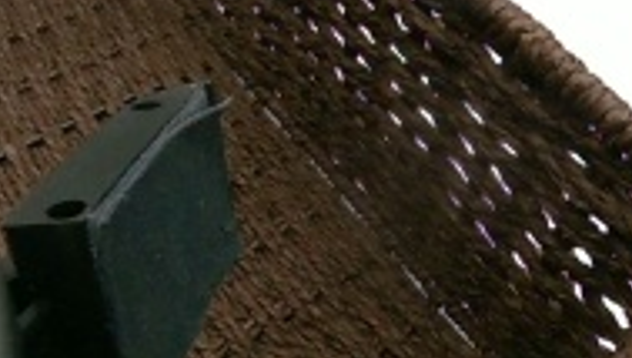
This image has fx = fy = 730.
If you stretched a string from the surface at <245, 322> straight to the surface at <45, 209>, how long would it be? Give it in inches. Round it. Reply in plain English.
The Euclidean distance from the surface at <245, 322> to the surface at <45, 209> measures 6 in.
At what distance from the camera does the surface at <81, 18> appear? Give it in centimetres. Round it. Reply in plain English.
Seen from the camera, the surface at <81, 18> lies at a depth of 30 cm.
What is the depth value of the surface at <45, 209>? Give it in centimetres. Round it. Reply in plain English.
In this image, the depth of the surface at <45, 209> is roughly 8 cm.
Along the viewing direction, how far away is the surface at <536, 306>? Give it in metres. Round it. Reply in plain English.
The surface at <536, 306> appears at a camera distance of 0.18 m.
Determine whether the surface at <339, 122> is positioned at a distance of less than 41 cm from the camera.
yes
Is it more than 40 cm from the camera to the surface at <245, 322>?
no
